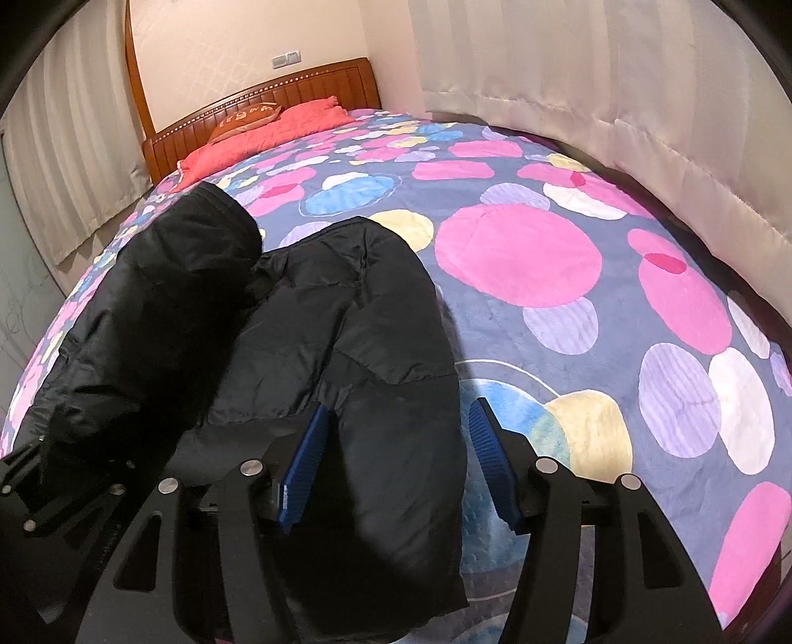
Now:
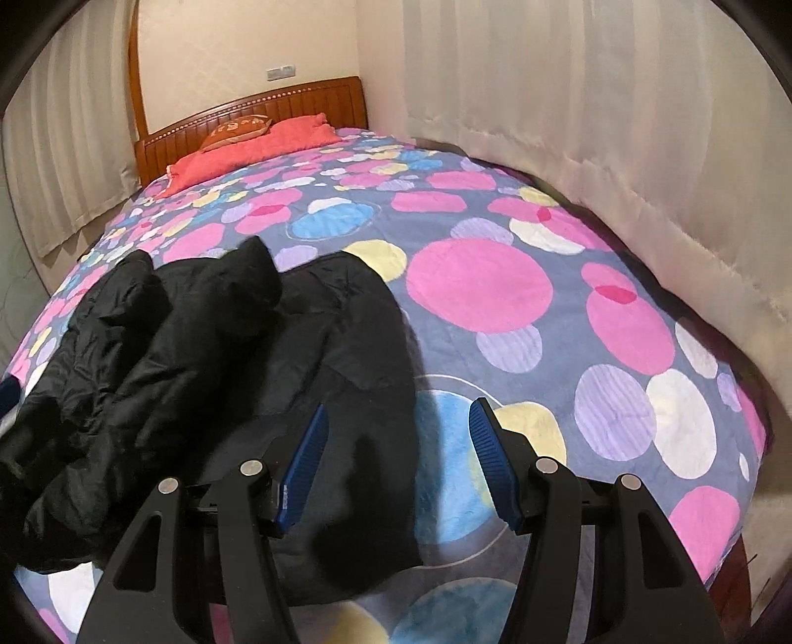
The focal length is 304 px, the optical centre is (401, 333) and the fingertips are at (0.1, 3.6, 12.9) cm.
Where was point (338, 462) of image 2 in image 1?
[361, 470]
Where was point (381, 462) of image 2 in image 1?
[415, 472]
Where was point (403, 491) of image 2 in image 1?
[441, 508]
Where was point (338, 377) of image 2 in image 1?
[355, 366]
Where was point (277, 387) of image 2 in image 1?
[283, 382]
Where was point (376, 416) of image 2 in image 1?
[408, 416]
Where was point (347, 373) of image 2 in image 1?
[368, 361]
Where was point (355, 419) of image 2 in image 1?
[381, 420]
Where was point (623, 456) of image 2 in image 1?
[691, 452]
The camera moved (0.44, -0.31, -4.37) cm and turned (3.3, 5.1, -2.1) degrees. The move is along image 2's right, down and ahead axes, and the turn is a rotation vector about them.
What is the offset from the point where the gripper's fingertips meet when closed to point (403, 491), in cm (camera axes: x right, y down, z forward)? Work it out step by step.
Match in image 1: (441, 508)
Lens distortion: too large to triangulate
Depth by eye ≈ 13.4 cm
Right of the camera ≈ 0.1 cm
Down from the camera ≈ 7.7 cm
From the fingertips = (right, down, depth) - fingertips = (0.1, 7.7, 13.4) - (0.1, 3.6, 12.9) = (0.0, 4.1, 0.5) cm
Between the fingers? no
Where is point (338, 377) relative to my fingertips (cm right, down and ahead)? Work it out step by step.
Match in image 1: (355, 366)
Lens distortion: too large to triangulate
Depth by eye ≈ 17.7 cm
Right of the camera = (x - centre x) × depth / focal length = (338 - 401) × 17.7 / 304 = -3.7 cm
Down from the camera = (y - centre y) × depth / focal length = (377 - 333) × 17.7 / 304 = 2.6 cm
From the fingertips = (right, down, depth) - fingertips = (-3.7, 2.6, 17.7) - (0.1, 3.6, 12.9) = (-3.8, -1.0, 4.8) cm
Between the fingers? no
